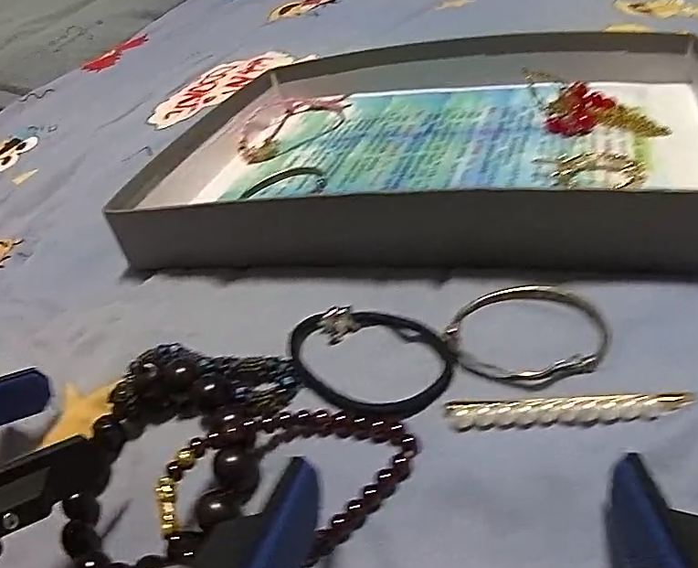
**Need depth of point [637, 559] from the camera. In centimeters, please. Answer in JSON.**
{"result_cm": 8.3}

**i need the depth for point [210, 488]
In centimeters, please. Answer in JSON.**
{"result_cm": 16.1}

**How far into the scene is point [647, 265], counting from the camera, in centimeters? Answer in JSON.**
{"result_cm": 17.3}

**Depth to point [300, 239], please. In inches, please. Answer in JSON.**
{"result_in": 8.8}

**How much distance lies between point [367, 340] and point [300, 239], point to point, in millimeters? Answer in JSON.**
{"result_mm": 58}

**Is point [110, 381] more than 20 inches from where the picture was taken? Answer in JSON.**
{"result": false}

